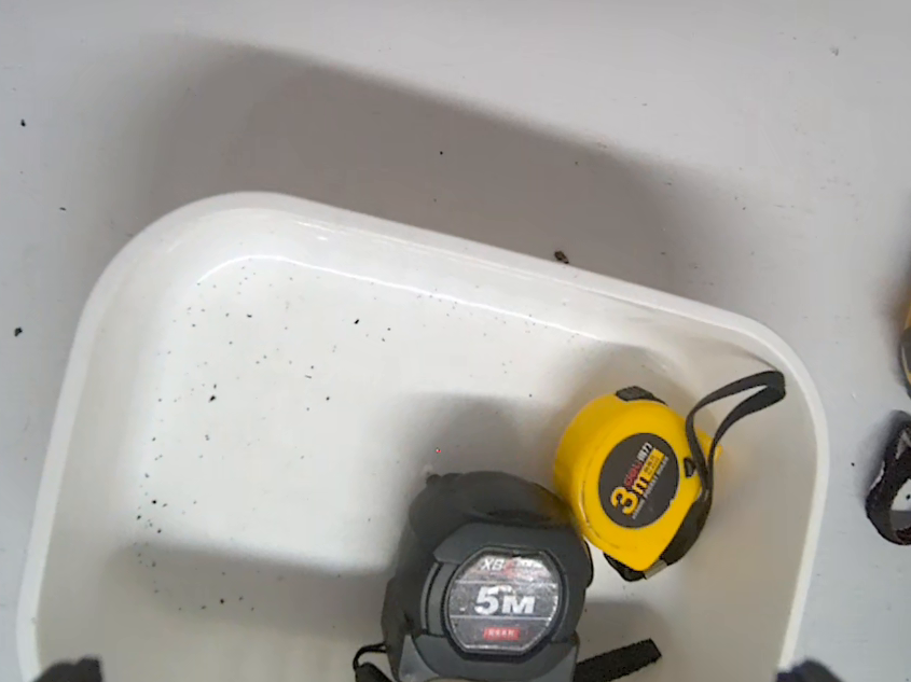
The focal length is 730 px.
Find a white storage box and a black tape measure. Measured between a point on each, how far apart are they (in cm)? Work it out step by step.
White storage box: pixel (309, 356), depth: about 27.5 cm
Black tape measure: pixel (496, 561), depth: about 24.8 cm
Offset across the image: about 9.3 cm
Depth offset = 27.5 - 24.8 = 2.7 cm
Distance = sqrt(offset across the image^2 + depth offset^2) = sqrt(9.3^2 + 2.7^2) = 9.7 cm
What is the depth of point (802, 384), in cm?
24.6
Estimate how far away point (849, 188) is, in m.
0.325
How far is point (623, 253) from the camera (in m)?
0.303
